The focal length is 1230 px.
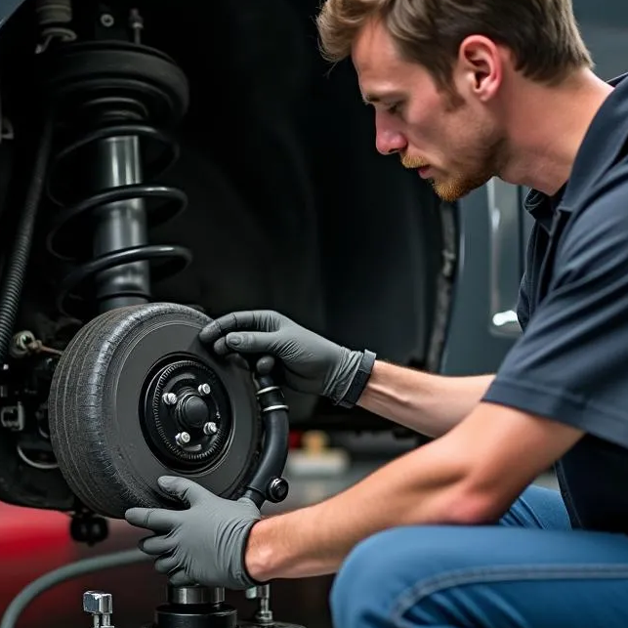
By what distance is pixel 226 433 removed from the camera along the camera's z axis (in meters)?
1.61

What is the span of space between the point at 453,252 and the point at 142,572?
1.57m

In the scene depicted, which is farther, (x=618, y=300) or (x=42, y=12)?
(x=42, y=12)

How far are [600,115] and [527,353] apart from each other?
0.30 m

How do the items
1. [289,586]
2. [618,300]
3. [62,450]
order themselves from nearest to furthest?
[618,300] < [62,450] < [289,586]

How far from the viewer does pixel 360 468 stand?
23.4 ft

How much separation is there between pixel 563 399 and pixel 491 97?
384 mm

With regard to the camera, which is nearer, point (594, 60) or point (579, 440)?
point (579, 440)

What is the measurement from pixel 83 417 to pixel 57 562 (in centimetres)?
187

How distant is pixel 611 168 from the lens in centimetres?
123

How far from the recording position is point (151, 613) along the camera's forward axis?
8.08ft

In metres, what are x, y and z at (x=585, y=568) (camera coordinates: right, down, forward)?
(0.25, 0.23, 1.11)

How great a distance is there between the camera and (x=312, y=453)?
288 inches

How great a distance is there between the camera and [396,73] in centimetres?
137

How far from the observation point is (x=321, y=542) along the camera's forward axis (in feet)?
4.05

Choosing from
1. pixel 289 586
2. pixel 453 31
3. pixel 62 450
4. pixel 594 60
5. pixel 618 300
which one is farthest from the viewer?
pixel 289 586

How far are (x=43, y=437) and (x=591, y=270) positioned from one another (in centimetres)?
100

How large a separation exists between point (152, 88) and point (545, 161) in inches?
26.5

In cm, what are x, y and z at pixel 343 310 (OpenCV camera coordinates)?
(5, -1, 222)

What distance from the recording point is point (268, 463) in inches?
63.7

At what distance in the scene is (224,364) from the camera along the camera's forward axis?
163 centimetres

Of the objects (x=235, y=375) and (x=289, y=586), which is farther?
(x=289, y=586)

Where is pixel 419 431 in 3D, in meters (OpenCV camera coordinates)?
(0.15, 0.17, 1.74)
